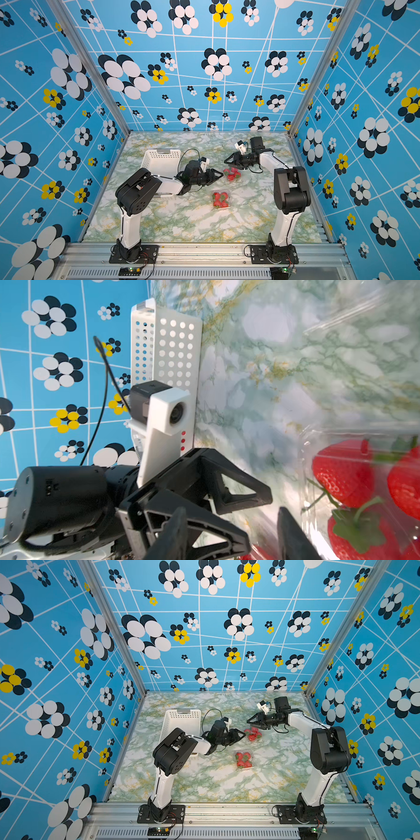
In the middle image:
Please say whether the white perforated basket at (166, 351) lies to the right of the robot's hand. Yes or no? No
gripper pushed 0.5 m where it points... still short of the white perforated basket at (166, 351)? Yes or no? No
